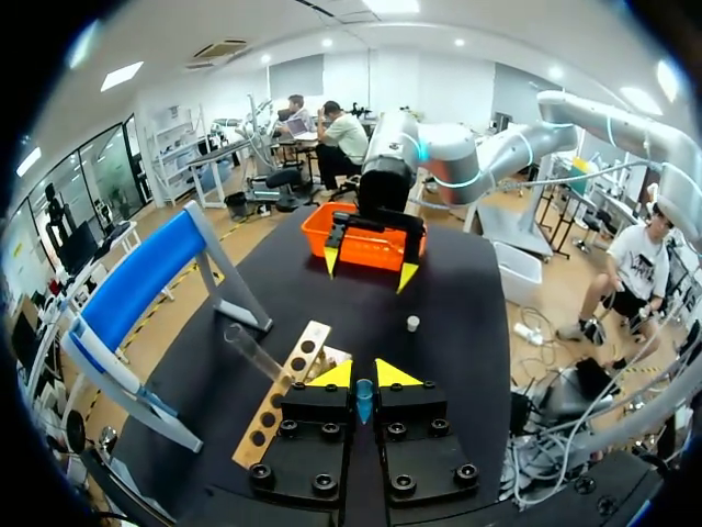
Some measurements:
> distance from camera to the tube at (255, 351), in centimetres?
20.3 cm.
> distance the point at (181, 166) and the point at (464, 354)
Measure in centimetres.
488.0 cm.
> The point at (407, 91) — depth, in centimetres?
365.0 cm.
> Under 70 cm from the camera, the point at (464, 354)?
Yes.
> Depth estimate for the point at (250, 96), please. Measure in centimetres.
200.2 cm.
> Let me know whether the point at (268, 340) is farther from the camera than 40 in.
No.
